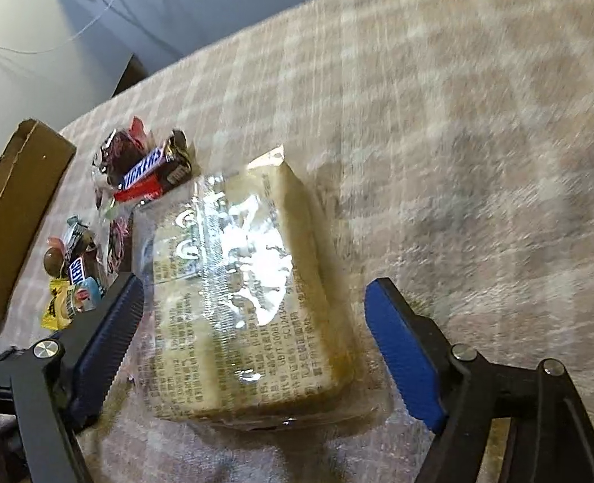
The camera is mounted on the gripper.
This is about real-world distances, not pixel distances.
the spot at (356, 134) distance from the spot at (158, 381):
14.8cm.
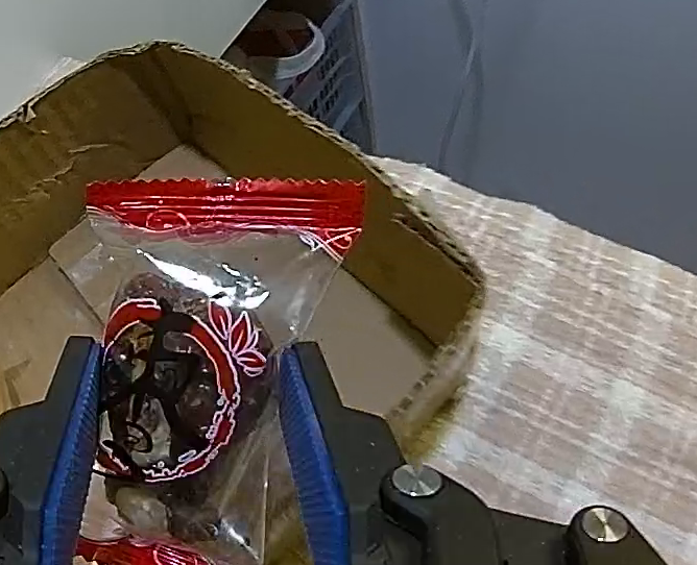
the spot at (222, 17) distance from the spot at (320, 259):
41.6cm.
